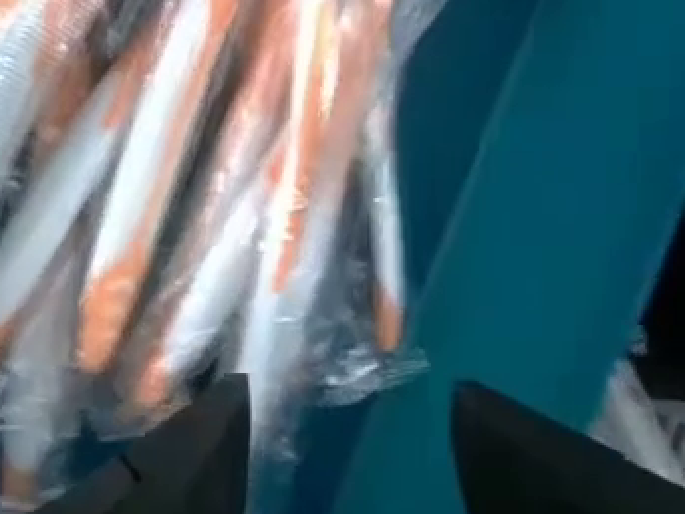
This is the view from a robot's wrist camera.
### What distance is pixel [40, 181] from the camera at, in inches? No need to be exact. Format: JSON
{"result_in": 5}

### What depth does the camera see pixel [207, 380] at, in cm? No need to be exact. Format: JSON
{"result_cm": 15}

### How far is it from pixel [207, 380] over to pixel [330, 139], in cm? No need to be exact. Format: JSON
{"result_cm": 6}

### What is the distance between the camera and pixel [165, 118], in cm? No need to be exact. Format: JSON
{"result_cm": 13}

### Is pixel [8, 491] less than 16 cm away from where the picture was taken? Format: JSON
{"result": true}

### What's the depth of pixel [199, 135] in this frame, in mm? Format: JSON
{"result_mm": 136}

